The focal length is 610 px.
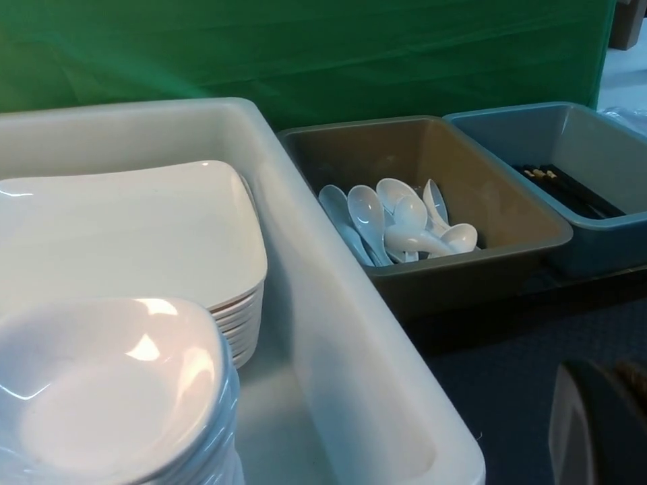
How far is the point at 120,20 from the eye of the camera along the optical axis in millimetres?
603

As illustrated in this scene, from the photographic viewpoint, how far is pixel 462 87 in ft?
2.554

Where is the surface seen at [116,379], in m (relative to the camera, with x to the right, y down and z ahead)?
(-0.113, 0.076, 0.345)

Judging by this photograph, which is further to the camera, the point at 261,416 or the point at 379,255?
the point at 379,255

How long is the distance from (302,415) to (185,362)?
0.570 ft

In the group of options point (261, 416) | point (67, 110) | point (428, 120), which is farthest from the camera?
point (428, 120)

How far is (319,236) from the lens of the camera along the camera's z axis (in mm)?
441

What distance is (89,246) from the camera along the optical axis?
0.536 metres

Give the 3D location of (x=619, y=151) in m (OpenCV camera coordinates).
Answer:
(0.384, -0.119, 0.767)

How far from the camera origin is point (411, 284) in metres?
0.516

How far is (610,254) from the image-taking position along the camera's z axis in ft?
2.015

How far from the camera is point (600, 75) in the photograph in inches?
33.85

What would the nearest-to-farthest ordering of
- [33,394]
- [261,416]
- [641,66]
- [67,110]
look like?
[33,394] → [261,416] → [67,110] → [641,66]

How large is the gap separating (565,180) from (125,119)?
0.578 meters

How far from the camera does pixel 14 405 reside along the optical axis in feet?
1.059

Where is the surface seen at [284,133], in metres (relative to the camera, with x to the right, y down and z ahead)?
(-0.044, -0.125, 0.708)

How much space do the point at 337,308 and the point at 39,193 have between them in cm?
33.5

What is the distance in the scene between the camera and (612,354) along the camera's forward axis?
21.62 inches

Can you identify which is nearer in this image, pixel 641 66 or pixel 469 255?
pixel 469 255

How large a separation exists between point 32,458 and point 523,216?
479 millimetres

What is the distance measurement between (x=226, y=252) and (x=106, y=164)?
0.637 feet

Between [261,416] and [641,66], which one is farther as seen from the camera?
[641,66]

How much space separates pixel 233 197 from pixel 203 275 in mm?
117
